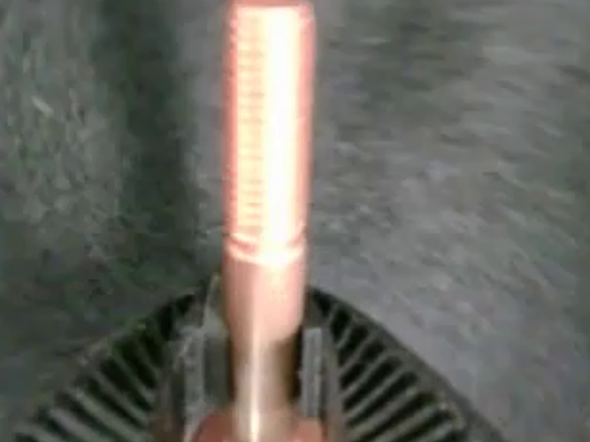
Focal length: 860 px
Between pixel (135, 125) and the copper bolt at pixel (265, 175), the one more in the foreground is the copper bolt at pixel (265, 175).
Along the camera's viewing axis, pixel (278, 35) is 0.101 m out.
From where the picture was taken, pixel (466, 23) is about 0.133 m away.
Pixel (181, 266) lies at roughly 0.160 m from the camera.
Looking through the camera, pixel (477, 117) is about 0.141 m away.
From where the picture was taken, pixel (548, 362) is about 0.165 m away.
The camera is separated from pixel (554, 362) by 0.165 m.
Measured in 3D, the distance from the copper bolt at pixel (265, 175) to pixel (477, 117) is 0.049 m.
